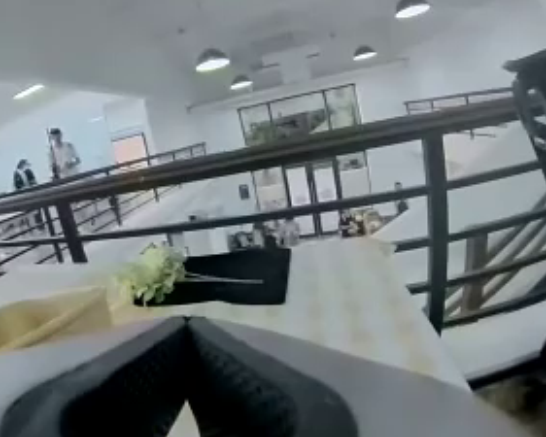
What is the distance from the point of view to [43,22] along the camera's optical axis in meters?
2.08

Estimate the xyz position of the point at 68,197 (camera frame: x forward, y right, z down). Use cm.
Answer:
(102.3, -83.0, -6.6)

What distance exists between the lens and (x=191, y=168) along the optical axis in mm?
952

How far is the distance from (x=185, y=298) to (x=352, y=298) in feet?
1.07

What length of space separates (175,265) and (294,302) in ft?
0.85

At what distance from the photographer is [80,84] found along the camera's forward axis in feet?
9.50

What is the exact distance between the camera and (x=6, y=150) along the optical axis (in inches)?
152.74

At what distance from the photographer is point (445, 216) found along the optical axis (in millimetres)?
973

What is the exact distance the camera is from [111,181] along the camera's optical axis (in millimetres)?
992

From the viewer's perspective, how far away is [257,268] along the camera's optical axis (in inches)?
26.82

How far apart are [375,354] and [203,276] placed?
1.261 feet

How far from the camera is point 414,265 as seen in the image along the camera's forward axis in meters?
1.19

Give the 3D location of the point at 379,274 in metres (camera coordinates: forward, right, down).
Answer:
(0.609, 0.214, 0.113)

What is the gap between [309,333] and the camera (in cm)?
47.8

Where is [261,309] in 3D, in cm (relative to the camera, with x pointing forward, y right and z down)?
(55.4, -1.8, 16.9)

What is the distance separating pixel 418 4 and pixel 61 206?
4729 mm
